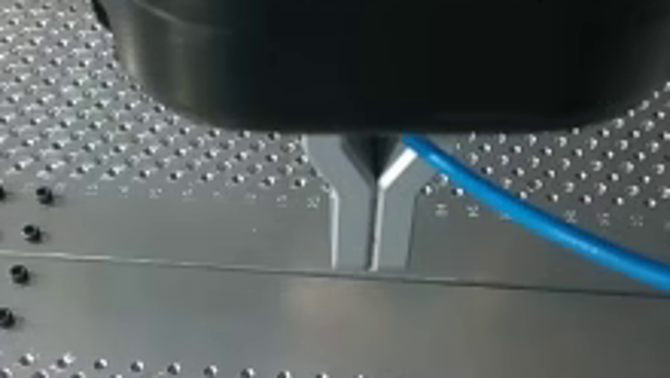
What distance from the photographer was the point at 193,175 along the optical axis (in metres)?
0.587

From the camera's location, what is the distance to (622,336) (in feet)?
1.717

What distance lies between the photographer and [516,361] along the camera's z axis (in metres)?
0.510

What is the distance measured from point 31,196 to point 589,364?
34.5 cm

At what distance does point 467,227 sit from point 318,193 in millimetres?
95

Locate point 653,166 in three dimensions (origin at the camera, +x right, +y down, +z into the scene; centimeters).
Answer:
(20.7, -1.5, 61.1)

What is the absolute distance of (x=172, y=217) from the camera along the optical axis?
22.20 inches

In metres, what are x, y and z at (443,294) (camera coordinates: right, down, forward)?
(0.062, 0.061, 0.536)

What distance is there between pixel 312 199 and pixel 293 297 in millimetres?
75

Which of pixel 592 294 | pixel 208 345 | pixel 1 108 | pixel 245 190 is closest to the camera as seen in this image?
pixel 208 345

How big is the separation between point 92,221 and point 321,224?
5.49 inches

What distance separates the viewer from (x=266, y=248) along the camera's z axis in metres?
0.552

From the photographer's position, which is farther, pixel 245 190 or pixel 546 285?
pixel 245 190

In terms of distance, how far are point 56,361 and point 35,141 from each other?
0.557 feet

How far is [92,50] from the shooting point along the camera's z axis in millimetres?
662

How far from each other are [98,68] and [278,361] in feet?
0.883

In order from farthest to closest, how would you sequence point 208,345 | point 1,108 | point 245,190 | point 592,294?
1. point 1,108
2. point 245,190
3. point 592,294
4. point 208,345

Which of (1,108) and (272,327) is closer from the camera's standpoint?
(272,327)

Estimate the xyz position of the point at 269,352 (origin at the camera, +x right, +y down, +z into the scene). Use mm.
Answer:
(-36, 89, 505)

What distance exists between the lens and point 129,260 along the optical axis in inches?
21.32

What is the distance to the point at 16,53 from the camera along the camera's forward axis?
2.151 feet

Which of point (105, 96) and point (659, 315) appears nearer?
point (659, 315)

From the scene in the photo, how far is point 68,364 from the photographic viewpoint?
49.6 cm
